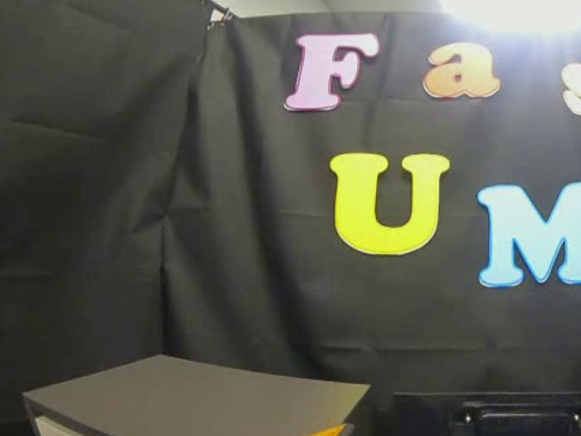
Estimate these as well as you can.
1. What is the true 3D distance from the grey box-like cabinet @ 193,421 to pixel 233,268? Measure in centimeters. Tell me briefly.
About 81.4cm, straight-line.
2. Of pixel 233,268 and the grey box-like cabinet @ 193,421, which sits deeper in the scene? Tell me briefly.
Pixel 233,268 is deeper.
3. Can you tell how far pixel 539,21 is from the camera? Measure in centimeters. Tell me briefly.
Roughly 129.0cm from the viewpoint.
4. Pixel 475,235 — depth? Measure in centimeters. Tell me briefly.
The depth is 109.6cm.
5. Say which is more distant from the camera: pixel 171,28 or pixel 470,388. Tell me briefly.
I think pixel 171,28.
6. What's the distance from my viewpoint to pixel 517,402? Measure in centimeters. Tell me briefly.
The camera is 48.0cm from pixel 517,402.
